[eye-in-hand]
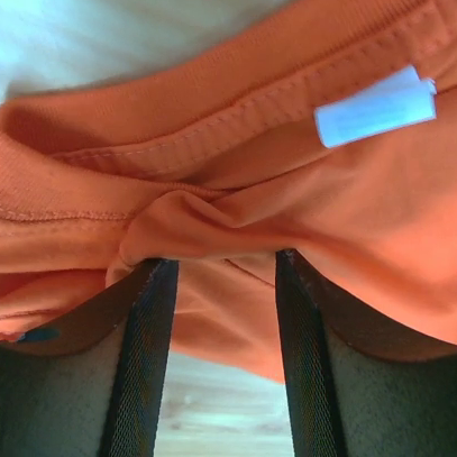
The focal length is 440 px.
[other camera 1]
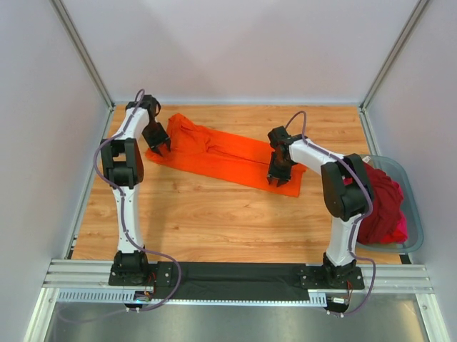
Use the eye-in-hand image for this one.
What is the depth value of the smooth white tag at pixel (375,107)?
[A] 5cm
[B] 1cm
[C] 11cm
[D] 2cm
C
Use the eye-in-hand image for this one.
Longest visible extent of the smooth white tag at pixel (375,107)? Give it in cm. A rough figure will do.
3cm
